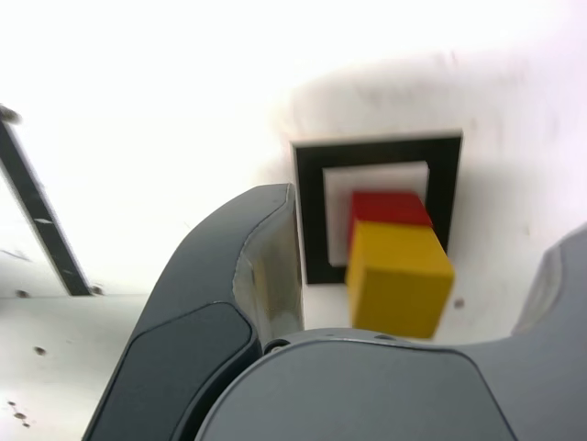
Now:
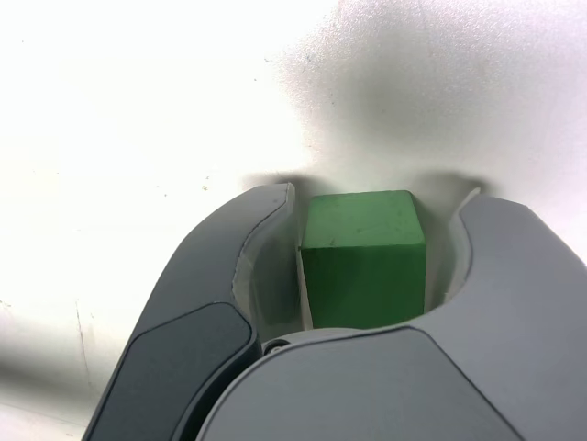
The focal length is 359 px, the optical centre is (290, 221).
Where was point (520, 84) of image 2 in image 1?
out of view
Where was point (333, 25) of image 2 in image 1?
out of view
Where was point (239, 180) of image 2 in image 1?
out of view
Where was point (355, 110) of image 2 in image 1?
out of view
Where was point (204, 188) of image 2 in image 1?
out of view
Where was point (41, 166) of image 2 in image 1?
out of view
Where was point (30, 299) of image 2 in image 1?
[104, 121]
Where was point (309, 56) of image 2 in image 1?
out of view
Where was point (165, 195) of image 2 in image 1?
out of view
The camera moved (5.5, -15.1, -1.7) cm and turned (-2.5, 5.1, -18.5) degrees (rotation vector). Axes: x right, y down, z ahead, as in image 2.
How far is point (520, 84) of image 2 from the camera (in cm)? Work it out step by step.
In image 1: out of view, so can't triangulate
Depth by eye ≈ 12.0 cm
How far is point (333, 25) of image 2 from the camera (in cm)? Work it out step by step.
In image 1: out of view, so can't triangulate
Depth by eye ≈ 12.0 cm
